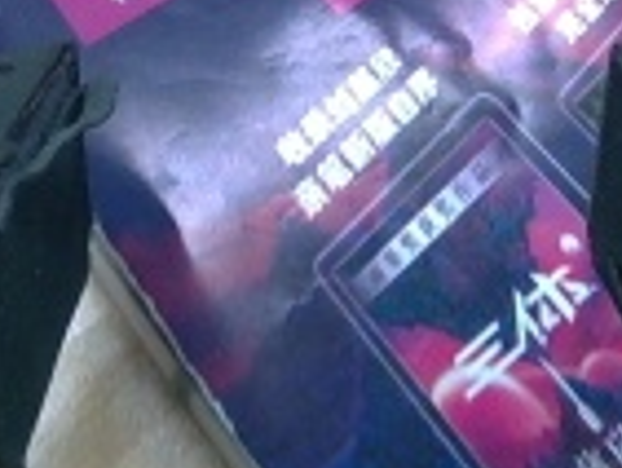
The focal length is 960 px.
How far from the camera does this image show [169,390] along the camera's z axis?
0.418 feet

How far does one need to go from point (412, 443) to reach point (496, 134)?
0.152ft

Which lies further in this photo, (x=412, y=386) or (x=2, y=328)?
(x=412, y=386)

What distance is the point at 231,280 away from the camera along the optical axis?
12.2 cm

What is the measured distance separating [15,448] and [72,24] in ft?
0.224

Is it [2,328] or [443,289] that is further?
[443,289]

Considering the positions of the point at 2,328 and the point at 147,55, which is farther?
the point at 147,55

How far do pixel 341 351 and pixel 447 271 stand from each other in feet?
0.060

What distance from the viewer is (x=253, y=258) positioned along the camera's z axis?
12.3cm

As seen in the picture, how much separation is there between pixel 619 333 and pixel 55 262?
0.075m

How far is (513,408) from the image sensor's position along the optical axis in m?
0.122

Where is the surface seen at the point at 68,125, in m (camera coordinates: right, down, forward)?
(-0.025, -0.011, 0.095)

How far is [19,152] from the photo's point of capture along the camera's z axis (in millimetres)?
84

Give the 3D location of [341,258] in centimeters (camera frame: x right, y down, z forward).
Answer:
(0.4, 0.3, 12.6)

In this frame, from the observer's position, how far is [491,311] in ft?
0.416

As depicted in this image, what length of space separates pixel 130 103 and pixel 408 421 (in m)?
0.055

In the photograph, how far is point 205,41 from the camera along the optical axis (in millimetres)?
135

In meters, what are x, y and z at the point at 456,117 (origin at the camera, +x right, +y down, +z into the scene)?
(0.021, -0.017, 0.138)

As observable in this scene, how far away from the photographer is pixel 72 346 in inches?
5.03

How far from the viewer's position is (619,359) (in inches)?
4.98

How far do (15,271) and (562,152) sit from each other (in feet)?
0.280
